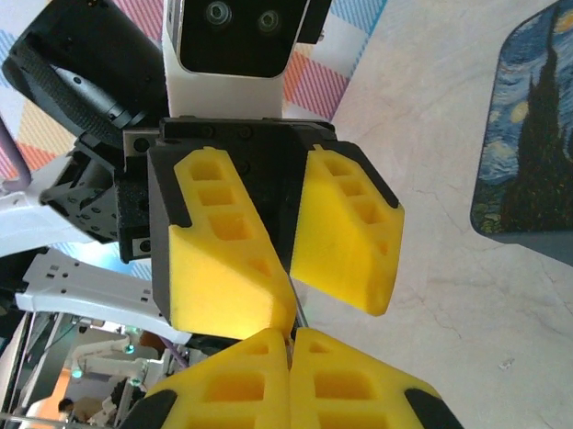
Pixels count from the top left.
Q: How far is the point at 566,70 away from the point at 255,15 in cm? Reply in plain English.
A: The point at 566,70 and the point at 255,15 sit about 15.1 cm from each other.
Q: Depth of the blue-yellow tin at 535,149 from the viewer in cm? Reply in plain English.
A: The blue-yellow tin at 535,149 sits 17.3 cm from the camera.
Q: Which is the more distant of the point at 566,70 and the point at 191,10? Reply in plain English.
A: Checking the point at 566,70 against the point at 191,10, the farther from the camera turns out to be the point at 566,70.
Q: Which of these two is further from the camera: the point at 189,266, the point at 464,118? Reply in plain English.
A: Of the point at 189,266 and the point at 464,118, the more remote from the camera is the point at 464,118.
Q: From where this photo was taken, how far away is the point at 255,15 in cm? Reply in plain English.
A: The range from the camera to the point at 255,15 is 12.6 cm.
